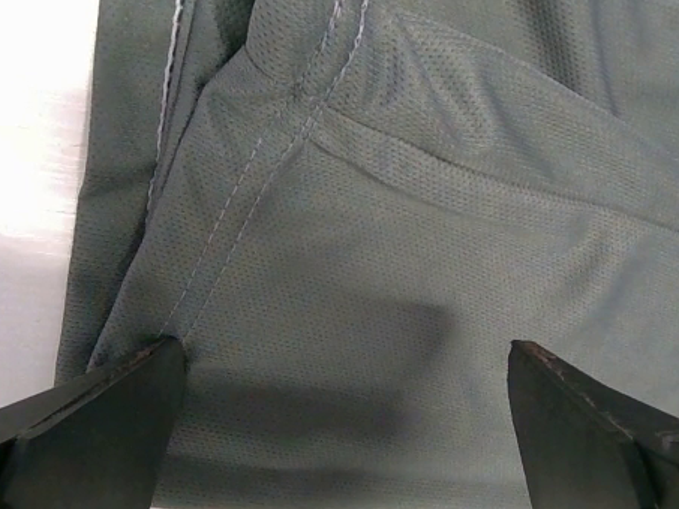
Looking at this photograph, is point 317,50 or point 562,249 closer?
point 317,50

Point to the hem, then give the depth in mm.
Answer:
(343, 499), 180 mm

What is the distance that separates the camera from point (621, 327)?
7.31 inches

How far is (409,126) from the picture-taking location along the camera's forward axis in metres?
0.145

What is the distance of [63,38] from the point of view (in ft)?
0.411

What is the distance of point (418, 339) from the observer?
16.8cm

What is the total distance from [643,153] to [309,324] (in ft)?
0.353

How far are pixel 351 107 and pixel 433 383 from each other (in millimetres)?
85

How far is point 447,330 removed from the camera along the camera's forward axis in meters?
0.169

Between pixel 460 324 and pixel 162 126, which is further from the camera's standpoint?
pixel 460 324

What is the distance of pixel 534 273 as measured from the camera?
0.167 meters

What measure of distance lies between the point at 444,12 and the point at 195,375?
0.361 feet

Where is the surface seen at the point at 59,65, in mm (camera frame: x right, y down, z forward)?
(-58, -39, 127)

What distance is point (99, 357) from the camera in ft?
0.463

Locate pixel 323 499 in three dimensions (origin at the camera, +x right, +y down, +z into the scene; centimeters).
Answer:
(-0.5, 7.5, 17.7)

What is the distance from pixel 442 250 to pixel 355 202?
0.028 meters

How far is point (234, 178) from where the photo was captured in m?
0.137
